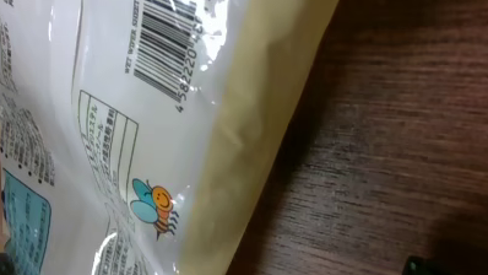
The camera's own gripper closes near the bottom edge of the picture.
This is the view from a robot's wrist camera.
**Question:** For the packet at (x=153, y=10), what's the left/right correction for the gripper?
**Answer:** 0.011 m left

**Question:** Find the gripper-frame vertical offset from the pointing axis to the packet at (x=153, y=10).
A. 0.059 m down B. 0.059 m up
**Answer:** B

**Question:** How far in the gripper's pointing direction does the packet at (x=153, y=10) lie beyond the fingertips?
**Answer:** 0.010 m

